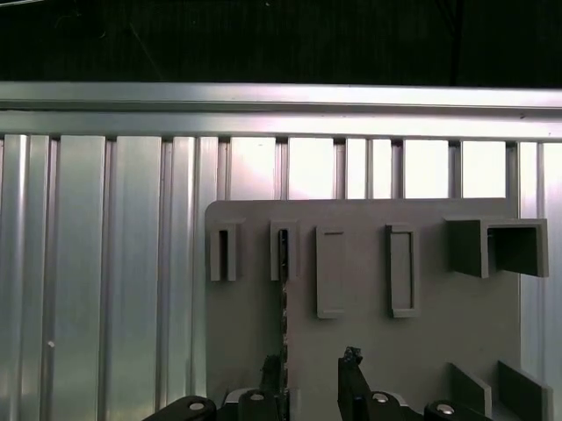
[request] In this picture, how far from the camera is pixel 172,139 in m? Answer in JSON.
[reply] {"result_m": 0.241}
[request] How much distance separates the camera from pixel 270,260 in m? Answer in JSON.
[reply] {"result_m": 0.230}
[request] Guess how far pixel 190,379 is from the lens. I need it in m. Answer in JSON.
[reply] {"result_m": 0.236}
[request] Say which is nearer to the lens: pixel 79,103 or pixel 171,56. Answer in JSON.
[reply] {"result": "pixel 79,103"}
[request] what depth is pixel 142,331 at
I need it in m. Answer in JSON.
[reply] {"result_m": 0.235}
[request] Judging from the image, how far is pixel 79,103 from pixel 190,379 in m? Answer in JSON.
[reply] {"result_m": 0.205}
